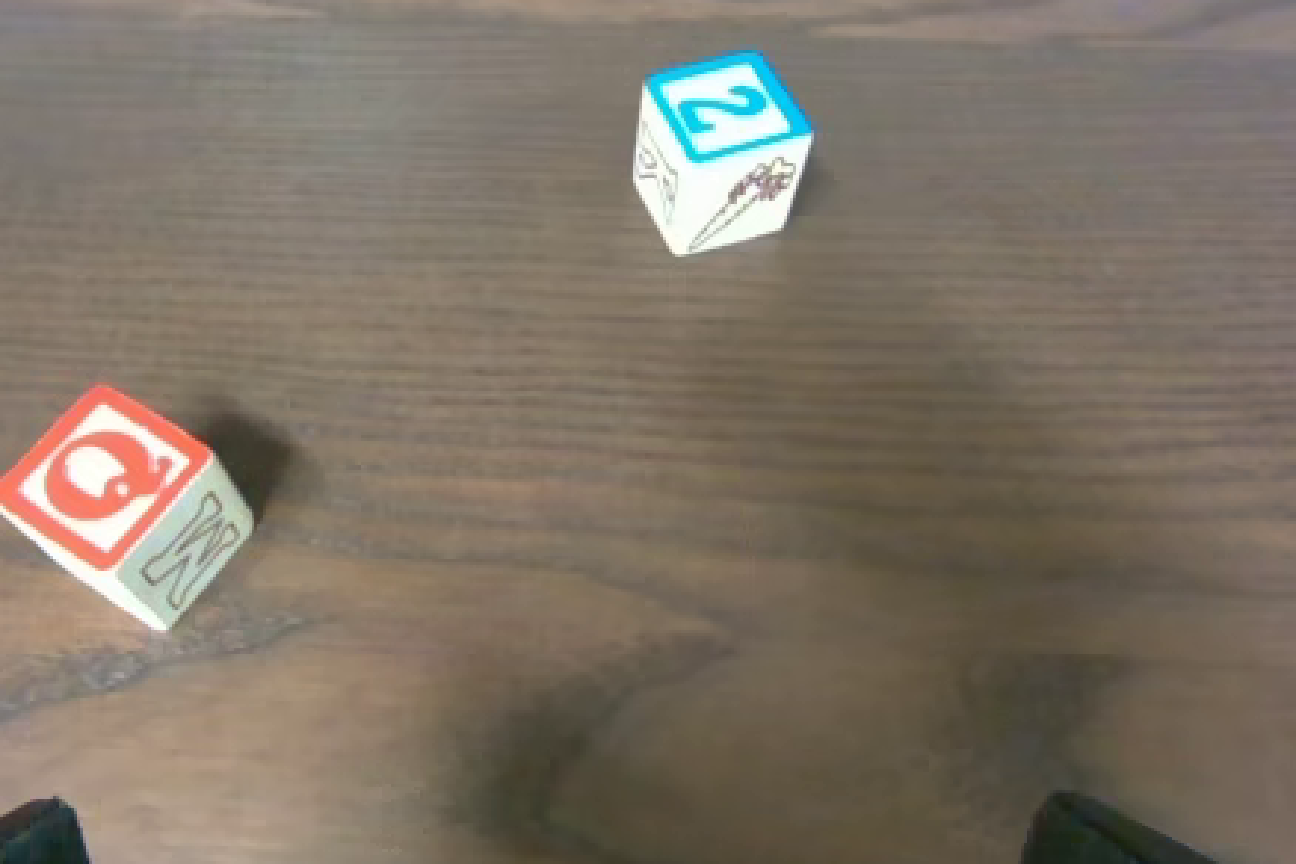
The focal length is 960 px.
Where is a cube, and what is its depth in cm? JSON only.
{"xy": [723, 134], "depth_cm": 20.8}
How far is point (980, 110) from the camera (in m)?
0.253
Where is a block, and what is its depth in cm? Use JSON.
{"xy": [119, 495], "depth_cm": 17.1}
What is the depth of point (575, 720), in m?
0.184
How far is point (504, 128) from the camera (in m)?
0.251
